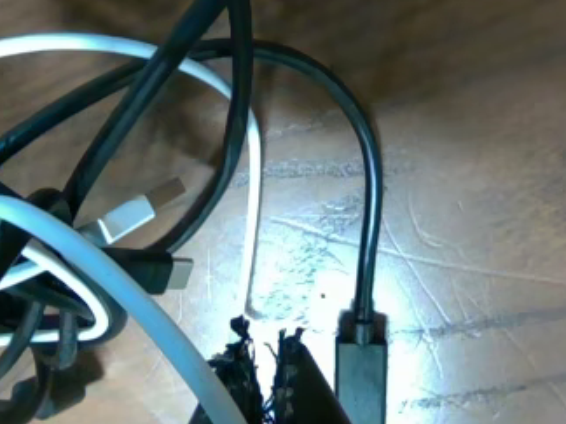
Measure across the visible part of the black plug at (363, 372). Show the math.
Real span ≈ 1.5 cm
Edges: (336, 372), (386, 372)
Apparent span = 386 − 336 = 50 px
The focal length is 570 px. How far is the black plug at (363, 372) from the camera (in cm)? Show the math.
Depth = focal length × real span / apparent span = 570 × 1.5 / 50 = 17.1 cm
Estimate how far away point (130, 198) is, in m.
0.171
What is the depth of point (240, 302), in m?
0.172
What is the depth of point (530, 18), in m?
0.138
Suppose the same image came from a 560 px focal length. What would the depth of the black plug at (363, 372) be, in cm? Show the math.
Depth = focal length × real span / apparent span = 560 × 1.5 / 50 = 16.8 cm
